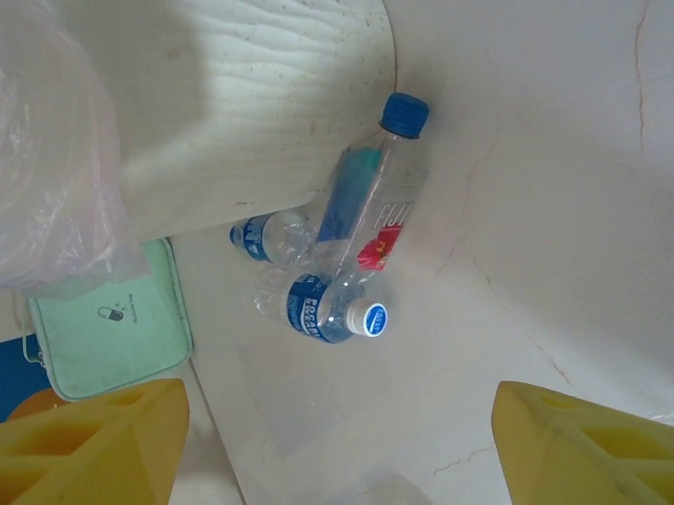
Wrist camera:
(1) Quick check: the blue cap at 405,113 wider than 3 inches? Return a boolean.
Solution: False
(2) Find the distance between the thin crack at 467,460 and the camera. Measure in inches.
Solution: Approximately 13.6 inches
(3) What's the range from the camera to the white cap at 365,315 (inches)?
Solution: Approximately 13.4 inches
